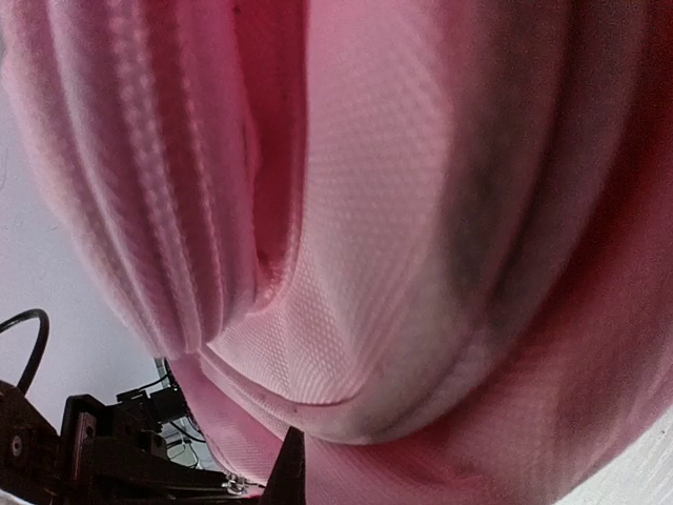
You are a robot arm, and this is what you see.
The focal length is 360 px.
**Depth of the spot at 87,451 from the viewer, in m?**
~0.126m

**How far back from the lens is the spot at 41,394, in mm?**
~571mm

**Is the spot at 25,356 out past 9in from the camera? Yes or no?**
Yes

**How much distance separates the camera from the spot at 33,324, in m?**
~0.542m

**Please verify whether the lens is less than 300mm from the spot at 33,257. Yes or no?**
No

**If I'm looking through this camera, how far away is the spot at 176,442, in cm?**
~78.6cm

